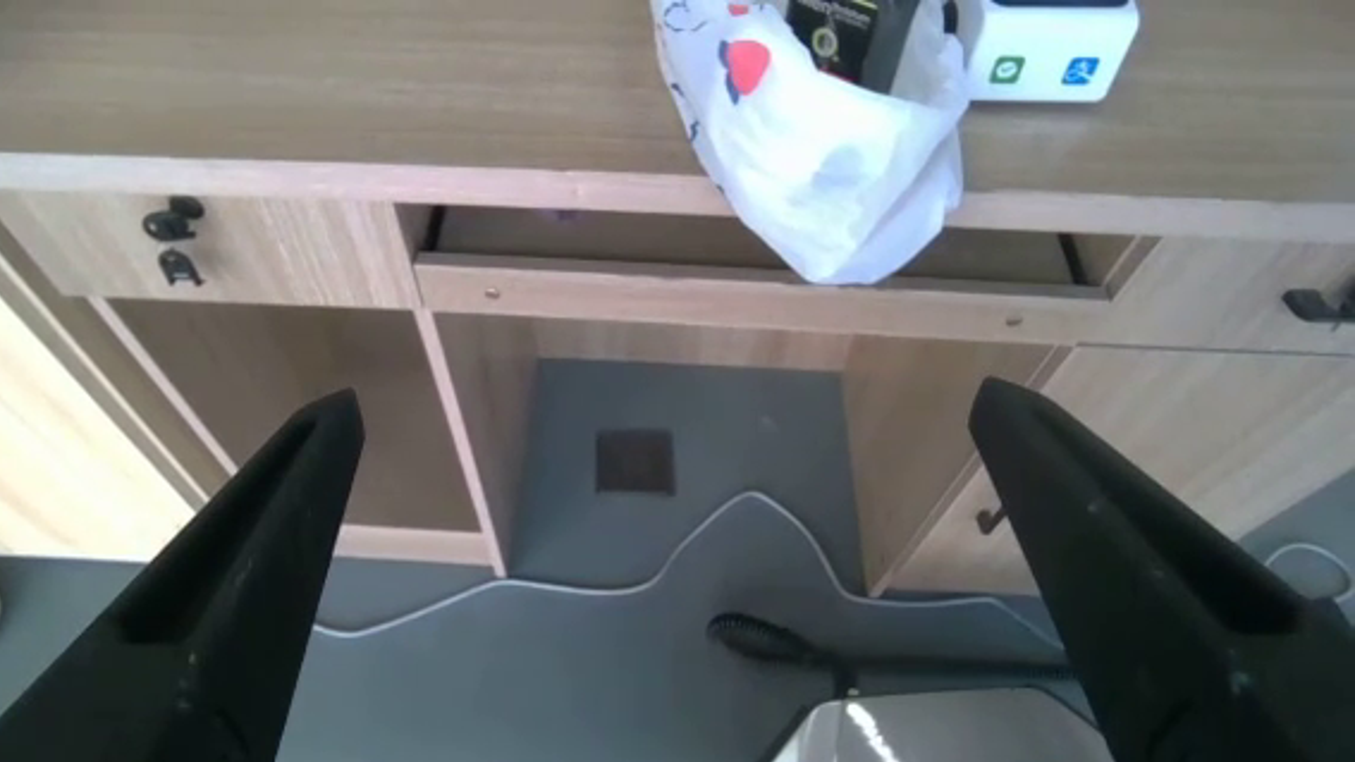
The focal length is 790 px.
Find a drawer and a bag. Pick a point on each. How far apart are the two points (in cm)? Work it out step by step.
Drawer: pixel (280, 252), depth: about 53.1 cm
Bag: pixel (832, 156), depth: about 35.3 cm
Difference across the image: about 31.8 cm
Depth difference = 53.1 - 35.3 = 17.8 cm
Total distance = sqrt(difference across the image^2 + depth difference^2) = sqrt(31.8^2 + 17.8^2) = 36.4 cm
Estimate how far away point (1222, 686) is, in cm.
7.7
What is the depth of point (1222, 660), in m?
0.077
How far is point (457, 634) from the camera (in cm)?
97.9
